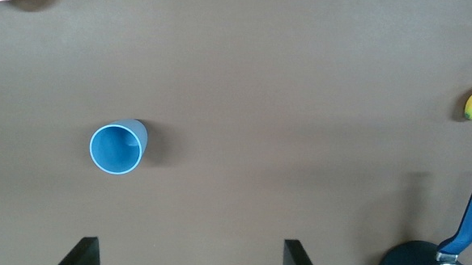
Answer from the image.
finger-to-light-blue cup at (118,144) gap - 42.2 centimetres
